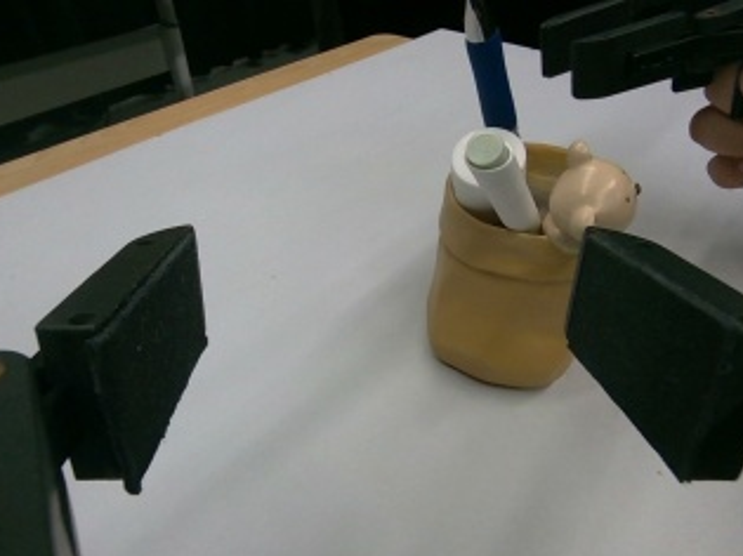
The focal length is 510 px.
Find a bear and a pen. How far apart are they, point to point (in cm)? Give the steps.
Bear: pixel (593, 201), depth ≈ 16.0 cm
Pen: pixel (491, 81), depth ≈ 17.7 cm
Difference in the image plane ≈ 5.2 cm
Depth difference = 17.7 - 16.0 = 1.7 cm
Distance = √(difference in the image plane² + depth difference²) = √(5.2² + 1.7²) = 5.5 cm
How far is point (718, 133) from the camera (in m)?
0.248
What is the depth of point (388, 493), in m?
0.191
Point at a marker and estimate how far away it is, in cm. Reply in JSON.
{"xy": [496, 177], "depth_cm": 14.3}
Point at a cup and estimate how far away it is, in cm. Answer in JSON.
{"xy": [491, 307], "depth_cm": 20.0}
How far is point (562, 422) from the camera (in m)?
0.211
